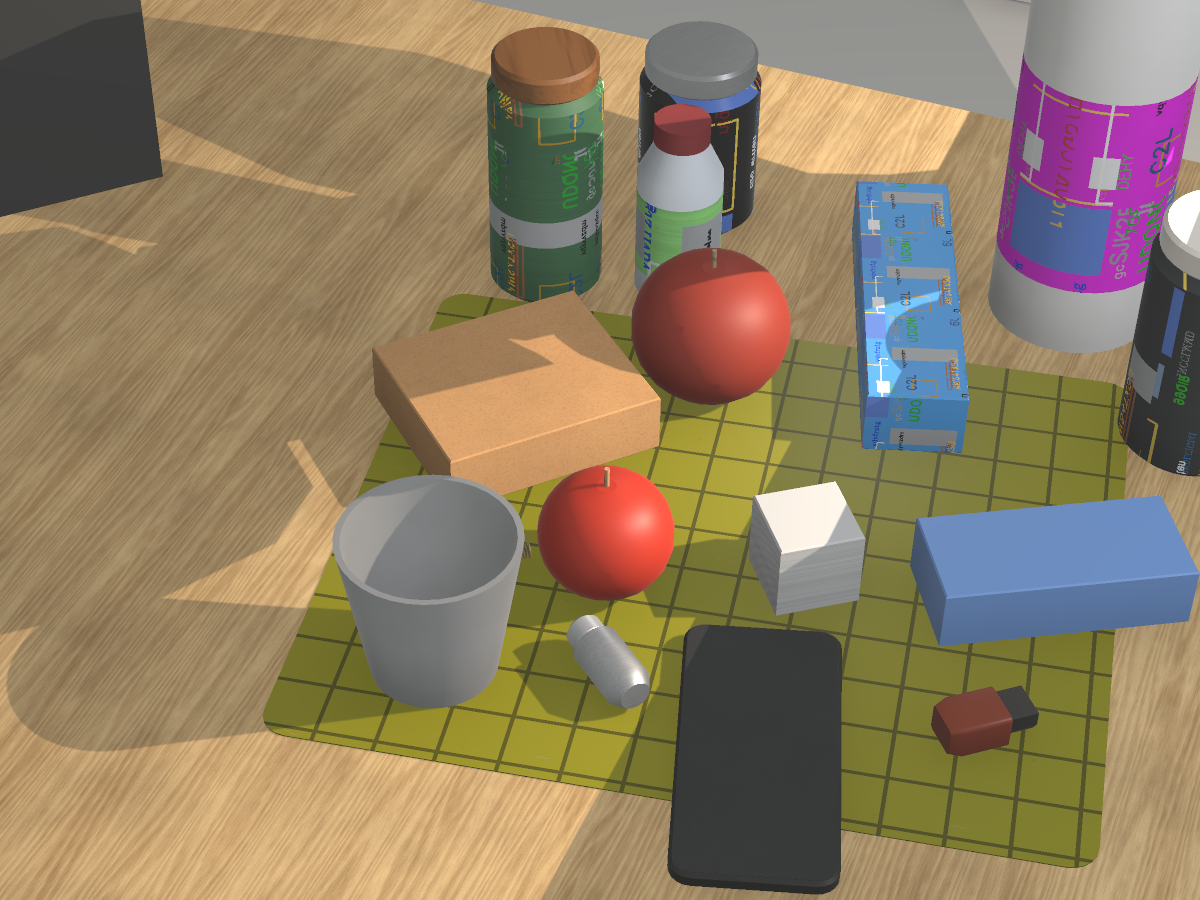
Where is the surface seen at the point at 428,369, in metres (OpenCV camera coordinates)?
(-0.087, -0.041, 1.223)

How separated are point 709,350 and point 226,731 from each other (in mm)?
309

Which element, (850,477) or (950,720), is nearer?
(950,720)

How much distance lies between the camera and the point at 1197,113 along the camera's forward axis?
2.709 meters

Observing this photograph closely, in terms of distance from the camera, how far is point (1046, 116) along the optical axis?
121.5 centimetres

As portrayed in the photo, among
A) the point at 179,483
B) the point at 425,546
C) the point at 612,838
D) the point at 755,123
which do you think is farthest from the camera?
the point at 755,123

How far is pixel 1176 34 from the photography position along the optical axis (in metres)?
1.171

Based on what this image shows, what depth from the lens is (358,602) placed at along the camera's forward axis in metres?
1.050

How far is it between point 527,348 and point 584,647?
203mm

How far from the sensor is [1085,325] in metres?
1.280

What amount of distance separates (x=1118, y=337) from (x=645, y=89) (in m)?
0.289

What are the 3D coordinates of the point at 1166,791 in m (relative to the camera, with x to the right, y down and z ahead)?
(0.248, 0.149, 1.057)

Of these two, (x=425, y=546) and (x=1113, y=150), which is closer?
(x=425, y=546)

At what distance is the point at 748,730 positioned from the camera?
107.0 cm

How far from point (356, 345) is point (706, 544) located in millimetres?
238

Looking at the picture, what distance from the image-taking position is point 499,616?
3.490 feet

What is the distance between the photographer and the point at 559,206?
1271 mm
